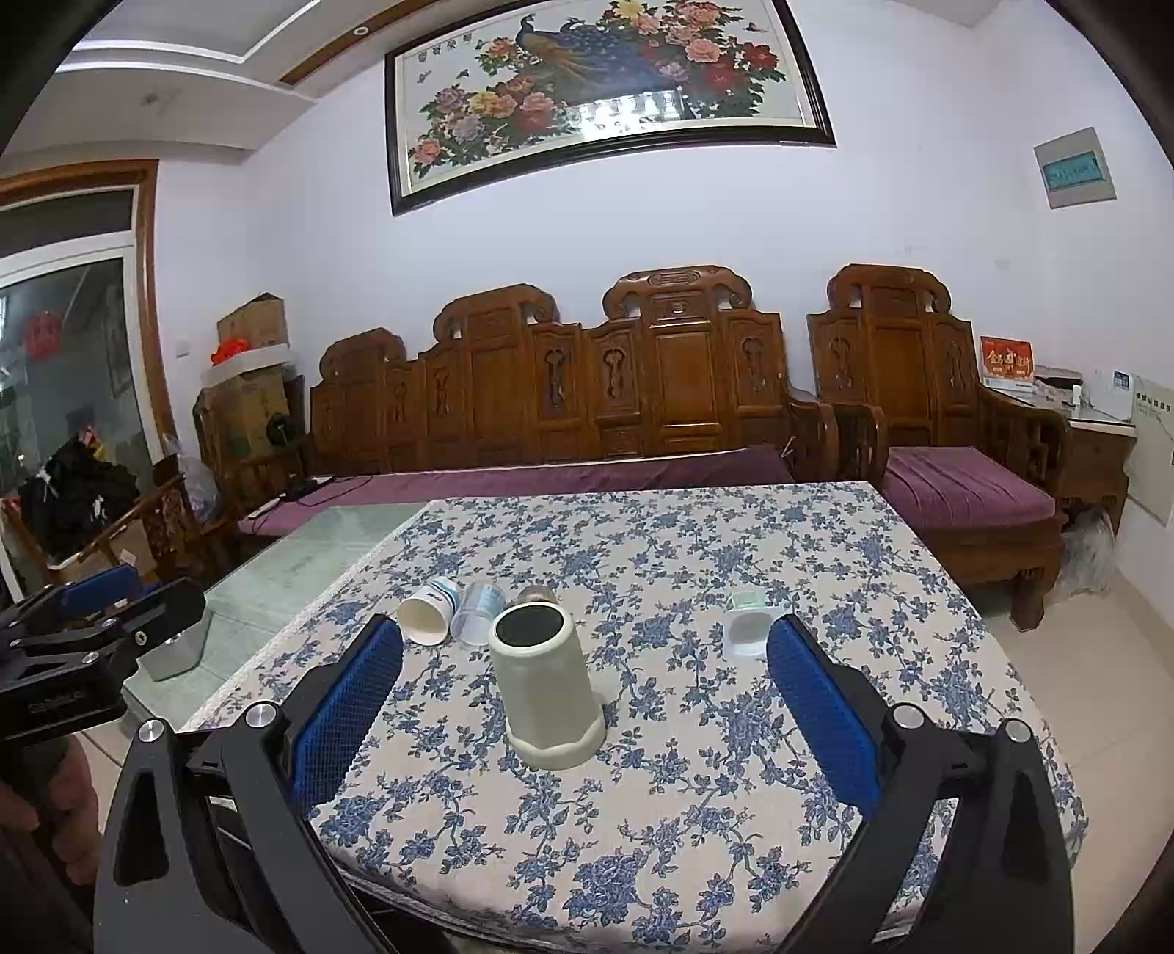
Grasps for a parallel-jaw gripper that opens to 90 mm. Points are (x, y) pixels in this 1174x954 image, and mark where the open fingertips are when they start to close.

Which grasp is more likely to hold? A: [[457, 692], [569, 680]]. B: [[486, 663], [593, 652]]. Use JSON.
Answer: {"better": "B", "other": "slips"}

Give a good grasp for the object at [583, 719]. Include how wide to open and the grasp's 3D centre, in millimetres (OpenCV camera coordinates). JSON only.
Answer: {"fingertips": [[483, 674], [593, 648]], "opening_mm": 90, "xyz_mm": [-36, 131, 339]}

